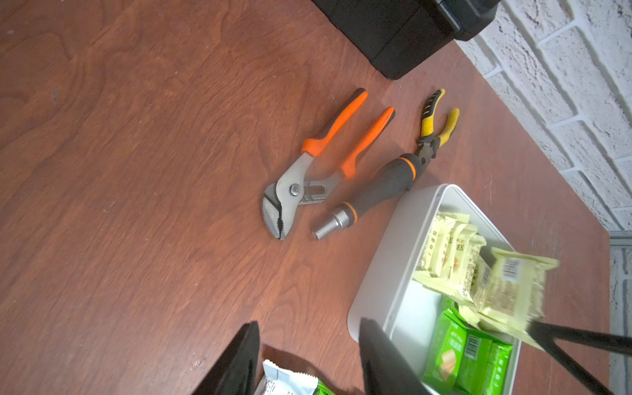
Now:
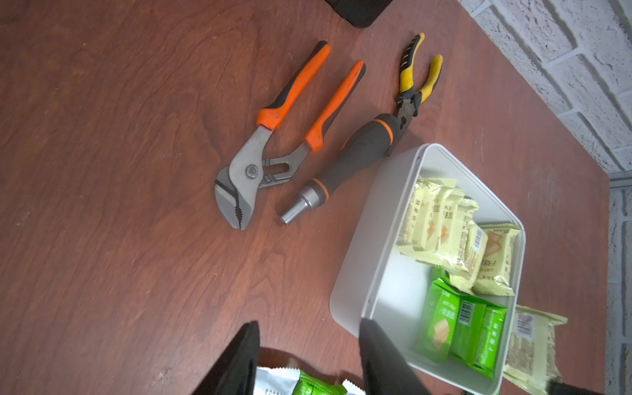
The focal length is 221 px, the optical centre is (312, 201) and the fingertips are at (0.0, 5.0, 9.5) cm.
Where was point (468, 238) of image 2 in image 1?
[476, 272]
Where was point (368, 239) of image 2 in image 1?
[389, 261]
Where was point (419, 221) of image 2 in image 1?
[435, 250]
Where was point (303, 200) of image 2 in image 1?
[335, 220]
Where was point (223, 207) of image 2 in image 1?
[267, 217]
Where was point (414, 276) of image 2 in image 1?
[425, 304]
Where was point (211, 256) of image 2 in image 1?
[251, 260]
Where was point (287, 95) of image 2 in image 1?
[330, 129]
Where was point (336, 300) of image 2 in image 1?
[353, 316]
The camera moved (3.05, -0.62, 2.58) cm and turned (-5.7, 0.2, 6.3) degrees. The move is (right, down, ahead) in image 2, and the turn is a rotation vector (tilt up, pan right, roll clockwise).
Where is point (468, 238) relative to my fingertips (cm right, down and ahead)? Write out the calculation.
In image 1: (476, 272)
Lens distortion: small
Without the rotation = (476, 272) rotated by (5.7, -0.2, -6.3) degrees = (477, 231)
Shift in x = 477 - 468 = 9 px, too small to triangulate
Estimated depth ≈ 25.2 cm
Right of the camera ≈ 17.8 cm
Down from the camera ≈ 4.0 cm
From the fingertips = (right, down, depth) - fingertips = (17.8, 4.0, 25.2) - (0.0, 5.0, 9.5) = (17.8, -1.0, 15.7) cm
Is that point where the fingertips would close? no
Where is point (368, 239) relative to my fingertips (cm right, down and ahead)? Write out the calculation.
In image 1: (389, 261)
Lens distortion: small
Without the rotation = (389, 261) rotated by (5.7, -0.2, -6.3) degrees = (391, 229)
Shift in x = 391 - 368 = 23 px
Pixels from centre = 391 - 312 = 79 px
Depth = (focal length × move right - pixels from centre × move ahead) / shift = (221 × 3.05 - 79 × 2.58) / 23 = (674.05 - 203.82) / 23 = 470.23 / 23 = 20.4 cm
Right of the camera ≈ 5.2 cm
Down from the camera ≈ 3.3 cm
From the fingertips = (right, down, depth) - fingertips = (5.2, 3.3, 20.4) - (0.0, 5.0, 9.5) = (5.2, -1.7, 10.9) cm
Is that point where the fingertips would close? no
